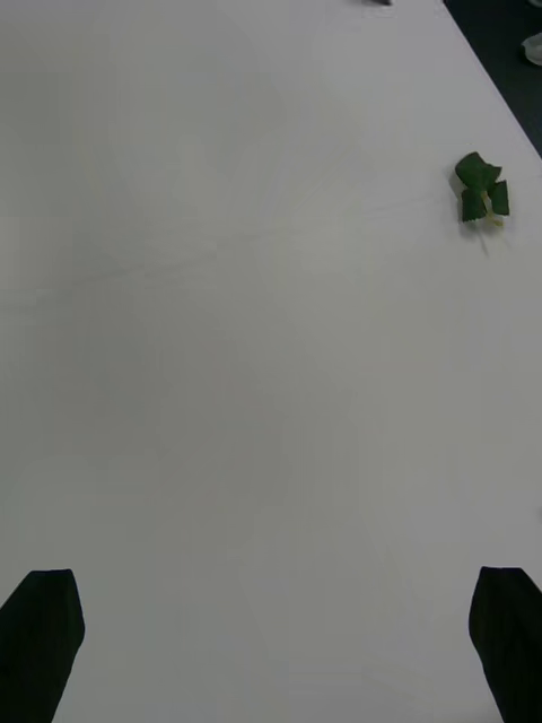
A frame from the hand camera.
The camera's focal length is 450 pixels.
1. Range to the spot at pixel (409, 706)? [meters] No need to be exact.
0.31m
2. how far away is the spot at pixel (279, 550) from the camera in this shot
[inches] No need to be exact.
14in
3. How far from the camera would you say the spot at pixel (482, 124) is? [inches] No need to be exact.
19in
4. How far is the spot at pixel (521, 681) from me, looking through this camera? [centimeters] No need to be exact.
8cm
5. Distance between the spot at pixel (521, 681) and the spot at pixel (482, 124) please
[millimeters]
561mm
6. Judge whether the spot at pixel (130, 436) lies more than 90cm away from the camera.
No
